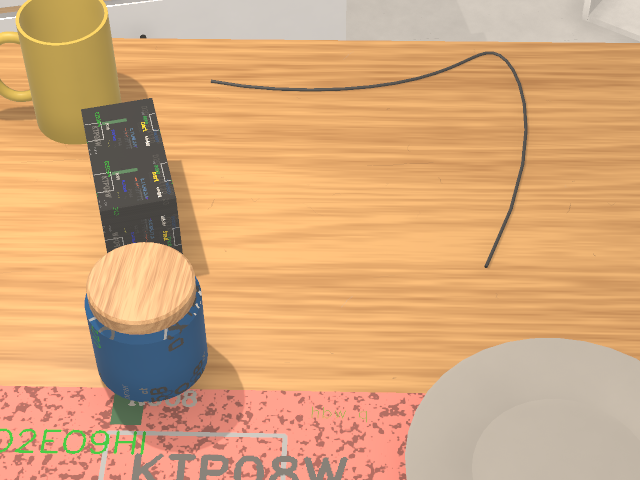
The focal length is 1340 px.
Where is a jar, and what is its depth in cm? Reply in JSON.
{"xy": [146, 322], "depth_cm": 94.3}
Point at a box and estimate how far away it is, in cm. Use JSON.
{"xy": [131, 175], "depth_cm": 107.2}
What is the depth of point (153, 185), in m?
1.064
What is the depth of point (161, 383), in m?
0.992
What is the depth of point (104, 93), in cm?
118.0
